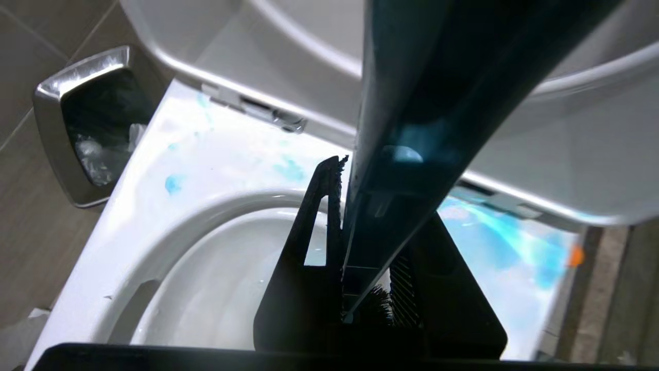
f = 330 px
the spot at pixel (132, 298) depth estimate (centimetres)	30.0
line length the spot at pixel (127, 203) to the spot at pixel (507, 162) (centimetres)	32.2
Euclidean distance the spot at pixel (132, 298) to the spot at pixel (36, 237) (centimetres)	38.8
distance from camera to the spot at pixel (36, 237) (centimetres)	53.9
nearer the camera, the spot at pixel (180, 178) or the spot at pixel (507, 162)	spot at pixel (507, 162)
